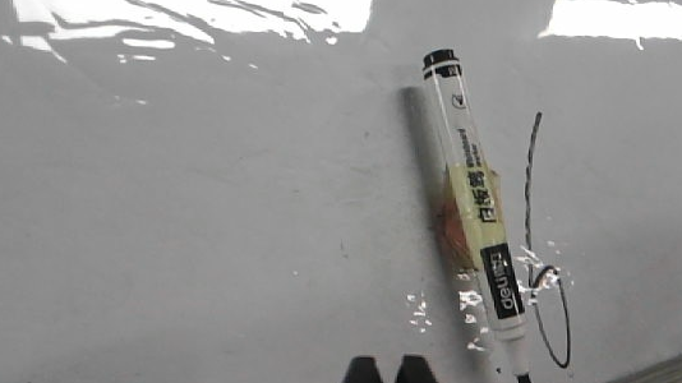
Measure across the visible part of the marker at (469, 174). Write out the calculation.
Real size ~ 12.6 cm
Opposite edges: (440, 49), (517, 380)
Apparent size = sqrt((517 - 440)**2 + (380 - 49)**2) = 340 px
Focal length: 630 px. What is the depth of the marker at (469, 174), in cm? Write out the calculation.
Depth = focal length * real size / apparent size = 630 * 12.6 / 340 = 23.3 cm
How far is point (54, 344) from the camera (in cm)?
17.6
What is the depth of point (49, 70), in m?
0.182
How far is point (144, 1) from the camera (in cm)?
20.2
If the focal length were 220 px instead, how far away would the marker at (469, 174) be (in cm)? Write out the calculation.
Depth = focal length * real size / apparent size = 220 * 12.6 / 340 = 8.2 cm
